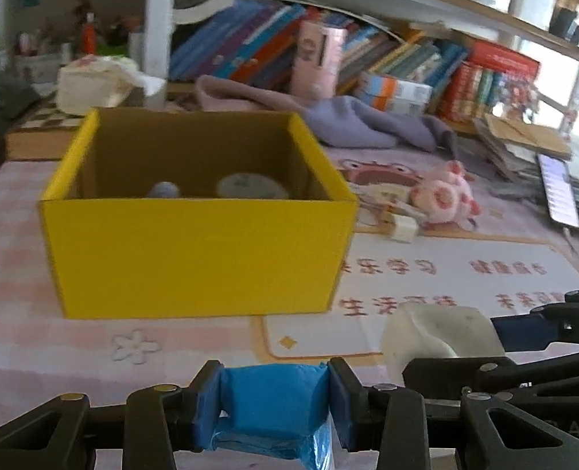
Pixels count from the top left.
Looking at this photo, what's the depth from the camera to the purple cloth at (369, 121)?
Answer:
76.4 cm
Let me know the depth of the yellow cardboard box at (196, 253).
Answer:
31.6 cm
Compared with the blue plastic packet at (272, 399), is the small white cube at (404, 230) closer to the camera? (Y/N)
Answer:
N
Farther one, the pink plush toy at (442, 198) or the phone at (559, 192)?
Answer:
The phone
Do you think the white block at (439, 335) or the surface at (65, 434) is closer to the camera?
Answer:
The surface at (65, 434)
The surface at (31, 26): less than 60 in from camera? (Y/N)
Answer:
Y
